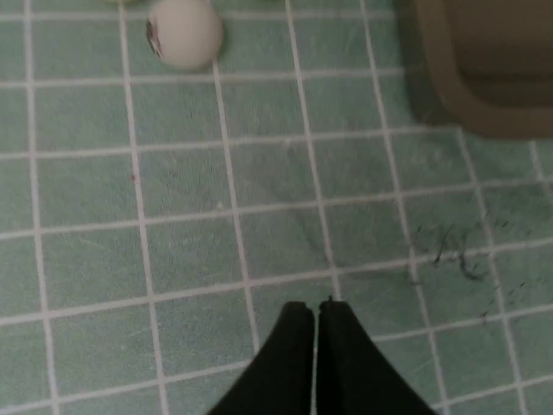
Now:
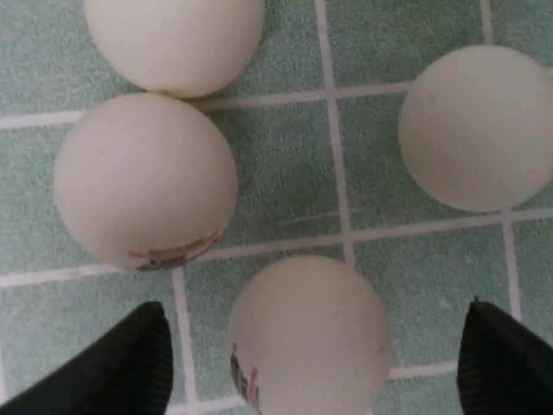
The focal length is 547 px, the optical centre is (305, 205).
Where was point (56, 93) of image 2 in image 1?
out of view
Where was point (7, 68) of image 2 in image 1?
out of view
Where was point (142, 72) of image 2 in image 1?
out of view
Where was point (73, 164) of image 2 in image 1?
out of view
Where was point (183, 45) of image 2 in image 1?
out of view
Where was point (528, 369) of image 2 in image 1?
on the gripper
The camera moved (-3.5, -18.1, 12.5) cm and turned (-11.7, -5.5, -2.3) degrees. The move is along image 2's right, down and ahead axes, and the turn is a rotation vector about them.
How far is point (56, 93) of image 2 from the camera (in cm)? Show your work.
In image 1: out of view, so can't triangulate
Estimated depth: about 14.2 cm
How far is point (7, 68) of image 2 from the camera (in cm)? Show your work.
In image 1: out of view, so can't triangulate
Estimated depth: about 14.0 cm
